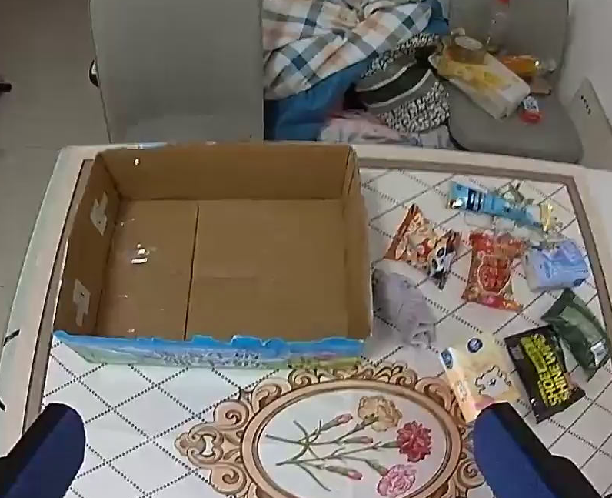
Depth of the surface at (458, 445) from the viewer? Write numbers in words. Fifty-two centimetres
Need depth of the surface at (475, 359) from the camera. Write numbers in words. Fifty-three centimetres
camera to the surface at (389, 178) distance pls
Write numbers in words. Seventy centimetres
